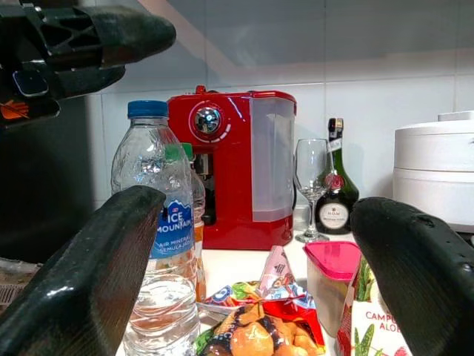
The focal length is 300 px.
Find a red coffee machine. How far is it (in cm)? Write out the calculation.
Location: (235, 170)
Endpoints: (230, 249), (232, 92)
Span in the image = sqrt((232 - 230)^2 + (249 - 92)^2) = 157 px
Physical span ≈ 27.6 cm
Distance = focal length * physical span / span in the image = 300 * 27.6 / 157 = 52.7 cm
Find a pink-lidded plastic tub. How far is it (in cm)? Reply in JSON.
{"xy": [333, 279], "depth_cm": 26.5}
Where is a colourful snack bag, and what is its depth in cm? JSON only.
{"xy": [258, 318], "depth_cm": 24.1}
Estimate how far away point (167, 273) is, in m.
0.24
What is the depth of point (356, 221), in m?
0.10
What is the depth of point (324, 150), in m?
0.61
